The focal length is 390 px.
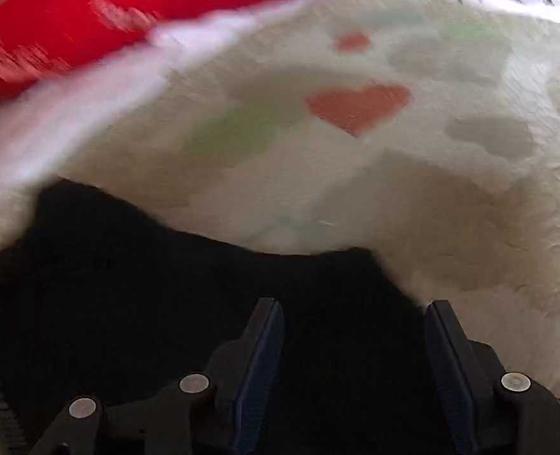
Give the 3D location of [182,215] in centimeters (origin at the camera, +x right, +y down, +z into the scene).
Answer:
(-7.0, -0.8, 27.5)

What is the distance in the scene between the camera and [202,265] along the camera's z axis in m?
0.203

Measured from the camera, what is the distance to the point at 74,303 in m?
0.207

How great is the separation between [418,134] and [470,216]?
91 mm

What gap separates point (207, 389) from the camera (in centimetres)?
7.9

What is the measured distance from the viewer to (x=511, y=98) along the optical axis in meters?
0.270

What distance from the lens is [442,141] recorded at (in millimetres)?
256

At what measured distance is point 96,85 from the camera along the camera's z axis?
61.3cm

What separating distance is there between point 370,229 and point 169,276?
0.114m

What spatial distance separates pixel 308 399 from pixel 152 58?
25.16 inches

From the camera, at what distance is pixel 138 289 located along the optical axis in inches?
7.94

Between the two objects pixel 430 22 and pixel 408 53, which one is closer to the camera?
pixel 408 53

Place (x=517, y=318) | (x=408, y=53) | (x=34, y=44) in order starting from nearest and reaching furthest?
(x=517, y=318) → (x=408, y=53) → (x=34, y=44)

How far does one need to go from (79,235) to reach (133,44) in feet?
1.994

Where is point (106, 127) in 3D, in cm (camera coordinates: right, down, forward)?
(-21.3, -11.5, 43.0)

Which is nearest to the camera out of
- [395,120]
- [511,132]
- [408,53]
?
[511,132]

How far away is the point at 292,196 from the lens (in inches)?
10.10

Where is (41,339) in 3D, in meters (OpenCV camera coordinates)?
(-0.144, 0.066, 0.195)

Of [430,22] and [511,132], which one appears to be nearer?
[511,132]

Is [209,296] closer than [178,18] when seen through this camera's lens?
Yes

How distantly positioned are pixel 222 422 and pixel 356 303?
10.5 cm

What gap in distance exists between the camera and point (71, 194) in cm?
26.1

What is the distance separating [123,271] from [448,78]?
30.6 centimetres
